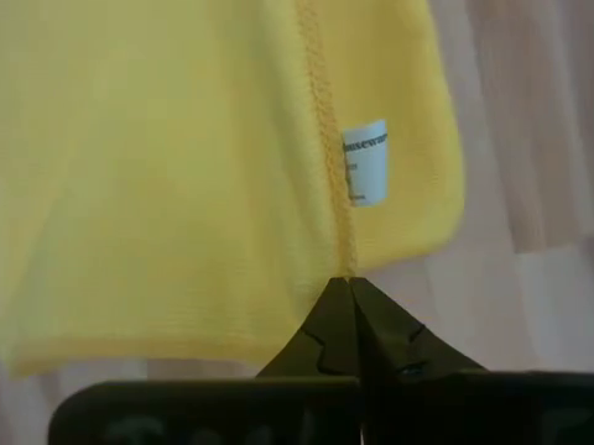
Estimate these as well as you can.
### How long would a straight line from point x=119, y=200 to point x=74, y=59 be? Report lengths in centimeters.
The distance is about 5.6 cm.

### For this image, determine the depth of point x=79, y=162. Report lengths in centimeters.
About 15.3 cm from the camera.

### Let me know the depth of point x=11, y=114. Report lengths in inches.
The camera is 6.1 in from point x=11, y=114.

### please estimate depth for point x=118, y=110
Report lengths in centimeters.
15.2 cm.

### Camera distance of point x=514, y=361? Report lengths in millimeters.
The depth is 188 mm.

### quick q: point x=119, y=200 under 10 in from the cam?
Yes.

